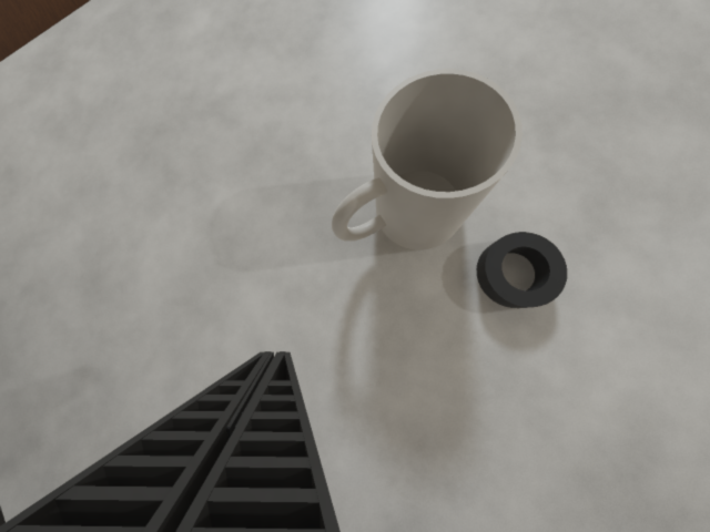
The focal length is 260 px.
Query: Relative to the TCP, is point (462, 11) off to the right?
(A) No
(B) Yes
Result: B
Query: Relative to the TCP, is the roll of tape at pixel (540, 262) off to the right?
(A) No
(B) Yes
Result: B
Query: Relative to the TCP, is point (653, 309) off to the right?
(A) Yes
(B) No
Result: A
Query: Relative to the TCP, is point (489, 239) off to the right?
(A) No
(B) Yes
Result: B
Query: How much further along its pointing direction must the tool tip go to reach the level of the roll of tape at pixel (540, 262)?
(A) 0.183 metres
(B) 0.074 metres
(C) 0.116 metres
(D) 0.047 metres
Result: C
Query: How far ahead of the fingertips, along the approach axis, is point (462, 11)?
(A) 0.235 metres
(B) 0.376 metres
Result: A
